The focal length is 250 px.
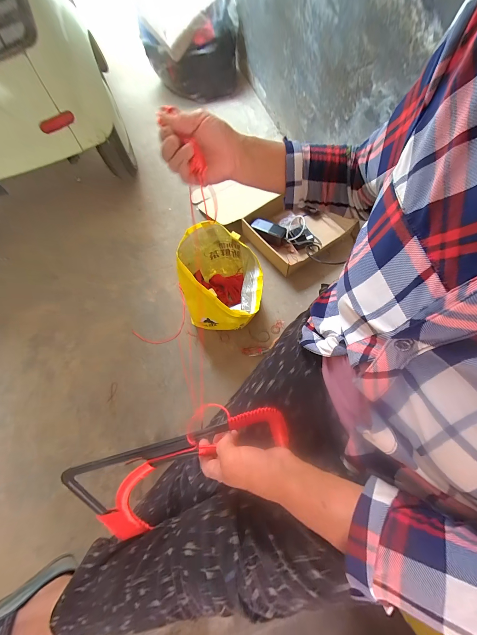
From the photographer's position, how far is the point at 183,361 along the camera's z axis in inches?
29.71

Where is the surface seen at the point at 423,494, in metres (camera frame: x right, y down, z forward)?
(0.202, 0.193, 0.268)

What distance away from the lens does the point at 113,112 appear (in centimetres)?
89.8

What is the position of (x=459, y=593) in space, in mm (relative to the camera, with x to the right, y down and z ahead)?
(172, 215, 191)

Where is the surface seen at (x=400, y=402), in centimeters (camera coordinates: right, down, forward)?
(15.7, 8.2, 23.8)

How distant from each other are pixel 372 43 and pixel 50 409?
1291mm

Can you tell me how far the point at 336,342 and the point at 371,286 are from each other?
0.276ft

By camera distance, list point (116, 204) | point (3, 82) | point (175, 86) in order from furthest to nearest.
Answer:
point (175, 86) → point (116, 204) → point (3, 82)

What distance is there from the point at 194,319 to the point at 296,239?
459 mm

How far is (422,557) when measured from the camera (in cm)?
21.1

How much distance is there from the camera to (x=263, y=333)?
787 mm

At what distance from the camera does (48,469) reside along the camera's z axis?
65.6 centimetres

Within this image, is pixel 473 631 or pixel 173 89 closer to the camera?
pixel 473 631

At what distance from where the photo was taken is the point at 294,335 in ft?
1.341

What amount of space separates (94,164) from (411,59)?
44.65 inches

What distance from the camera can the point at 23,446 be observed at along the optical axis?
68.1 cm

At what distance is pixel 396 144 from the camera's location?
0.254 meters

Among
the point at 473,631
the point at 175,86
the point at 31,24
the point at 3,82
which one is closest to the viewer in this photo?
the point at 473,631

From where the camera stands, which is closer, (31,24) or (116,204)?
(31,24)

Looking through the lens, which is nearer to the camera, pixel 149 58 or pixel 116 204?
pixel 116 204

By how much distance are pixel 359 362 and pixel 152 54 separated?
1.724 metres

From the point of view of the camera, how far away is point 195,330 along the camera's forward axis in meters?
0.810

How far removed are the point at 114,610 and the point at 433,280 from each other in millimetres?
622
